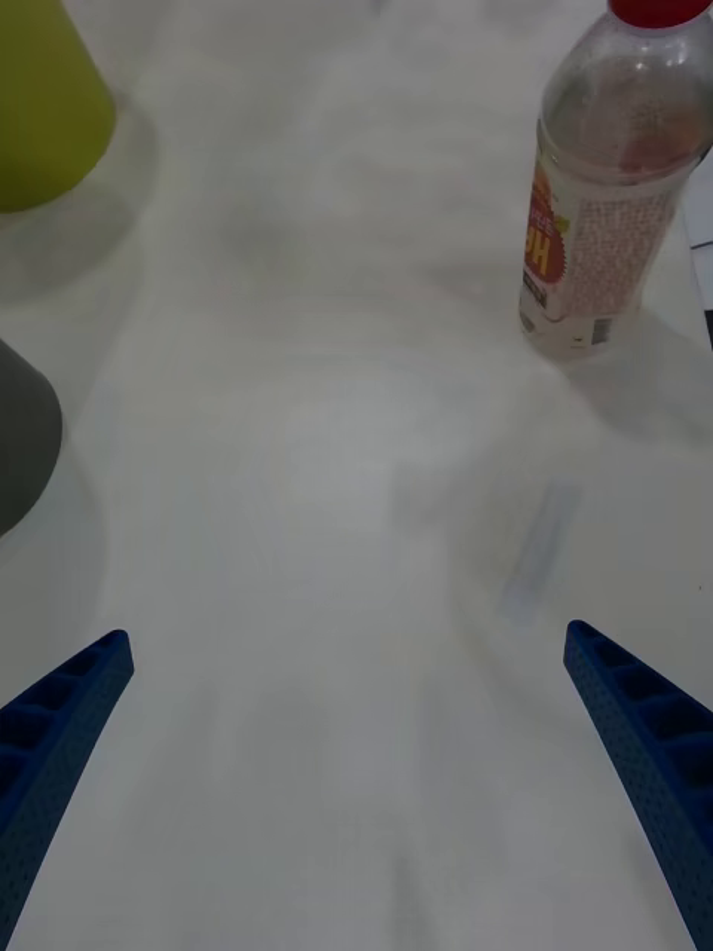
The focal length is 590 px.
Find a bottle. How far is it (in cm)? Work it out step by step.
Location: (603, 192)
Edges: (533, 169), (686, 185)
Size in the image = sqrt((686 - 533)**2 + (185 - 169)**2) = 154 px
True size ~ 6.0 cm
Depth = focal length * true size / size in the image = 590 * 6.0 / 154 = 23.0 cm
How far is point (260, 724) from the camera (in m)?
0.33
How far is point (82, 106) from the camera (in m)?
0.46
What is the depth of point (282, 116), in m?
0.46
